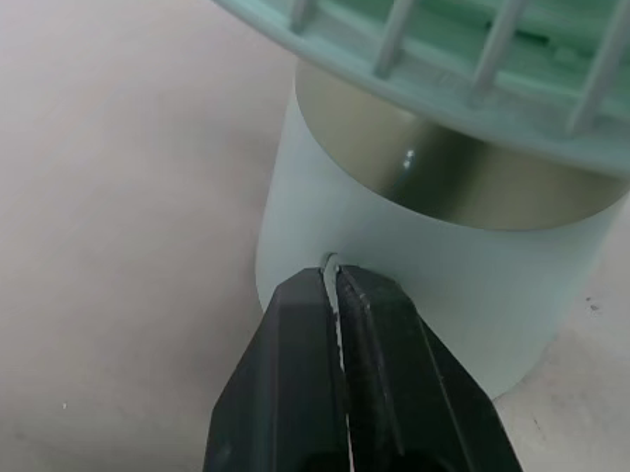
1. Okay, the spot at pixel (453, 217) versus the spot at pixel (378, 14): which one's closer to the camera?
the spot at pixel (378, 14)
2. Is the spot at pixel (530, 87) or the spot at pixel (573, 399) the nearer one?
the spot at pixel (530, 87)
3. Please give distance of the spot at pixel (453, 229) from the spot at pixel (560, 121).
34 mm
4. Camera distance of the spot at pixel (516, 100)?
62 mm
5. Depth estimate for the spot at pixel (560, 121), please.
61 mm
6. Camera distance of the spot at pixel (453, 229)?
93 mm
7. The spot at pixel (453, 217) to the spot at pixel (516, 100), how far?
33 mm
